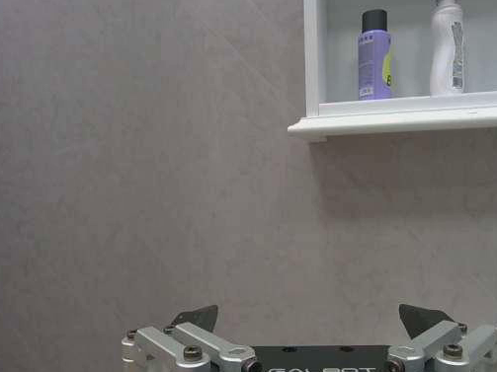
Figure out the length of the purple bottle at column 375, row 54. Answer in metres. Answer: It comes to about 0.101 metres.
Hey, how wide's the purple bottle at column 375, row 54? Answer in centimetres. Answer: Roughly 3.4 centimetres.
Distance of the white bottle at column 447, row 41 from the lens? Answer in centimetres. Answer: About 43.2 centimetres from the camera.
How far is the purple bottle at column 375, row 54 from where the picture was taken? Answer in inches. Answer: Maybe 17.5 inches.
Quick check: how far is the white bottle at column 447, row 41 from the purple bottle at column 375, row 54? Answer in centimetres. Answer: Straight line: 7.9 centimetres.
